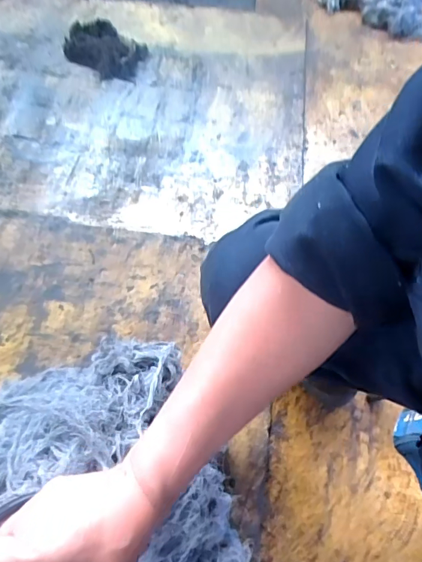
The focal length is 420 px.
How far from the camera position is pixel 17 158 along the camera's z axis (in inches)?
42.42

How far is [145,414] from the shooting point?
60.6 cm

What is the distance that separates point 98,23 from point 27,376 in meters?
1.166

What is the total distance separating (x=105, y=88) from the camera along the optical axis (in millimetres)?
1232

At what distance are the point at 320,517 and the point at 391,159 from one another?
0.635m

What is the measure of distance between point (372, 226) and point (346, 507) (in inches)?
23.44

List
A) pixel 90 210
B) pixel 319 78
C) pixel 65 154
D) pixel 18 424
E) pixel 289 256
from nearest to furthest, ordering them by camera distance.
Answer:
1. pixel 289 256
2. pixel 18 424
3. pixel 90 210
4. pixel 65 154
5. pixel 319 78

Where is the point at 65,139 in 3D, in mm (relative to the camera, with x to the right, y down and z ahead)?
(-393, -381, 1135)

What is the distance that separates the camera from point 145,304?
857mm

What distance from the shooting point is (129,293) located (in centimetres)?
86.9

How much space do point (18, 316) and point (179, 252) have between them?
1.146 ft

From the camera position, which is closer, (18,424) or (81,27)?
(18,424)

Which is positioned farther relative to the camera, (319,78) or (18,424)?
(319,78)

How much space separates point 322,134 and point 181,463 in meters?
0.999

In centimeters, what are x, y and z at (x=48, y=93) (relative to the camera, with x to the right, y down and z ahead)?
(-47.5, -54.9, 123.2)

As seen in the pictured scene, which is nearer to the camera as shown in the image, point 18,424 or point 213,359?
point 213,359

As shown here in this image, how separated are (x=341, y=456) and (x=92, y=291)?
565 mm

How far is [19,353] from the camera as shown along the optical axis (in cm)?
80.4

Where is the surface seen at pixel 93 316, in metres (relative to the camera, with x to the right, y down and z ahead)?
(-0.236, 0.072, 0.846)

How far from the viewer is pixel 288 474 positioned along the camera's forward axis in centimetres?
69.5

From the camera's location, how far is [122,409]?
0.636 metres

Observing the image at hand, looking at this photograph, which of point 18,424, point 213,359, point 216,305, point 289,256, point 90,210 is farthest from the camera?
point 90,210

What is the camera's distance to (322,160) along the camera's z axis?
1.039 meters
